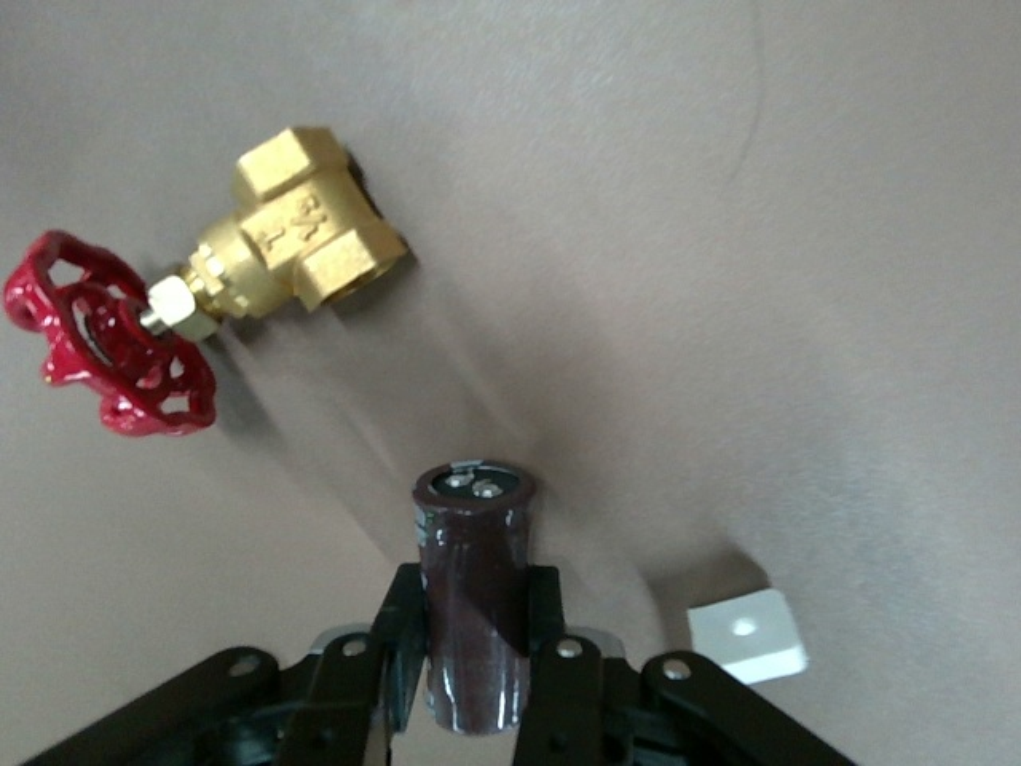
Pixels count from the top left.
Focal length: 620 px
Prompt: How long is it, the dark brown electrolytic capacitor (centimetres)? Return JSON.
Response: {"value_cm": 6.7}

Prompt: How far does the camera sit from the dark brown electrolytic capacitor (centimetres)? Return JSON.
Response: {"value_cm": 14.2}

Prompt: Ignore everything else; how wide is the dark brown electrolytic capacitor (centimetres)? Return JSON.
Response: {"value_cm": 2.3}

Prompt: Quick check: how far is the red handwheel @ (184,380) from the dark brown electrolytic capacitor @ (473,592) (centimetres)? Return JSON.
Response: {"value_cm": 8.5}

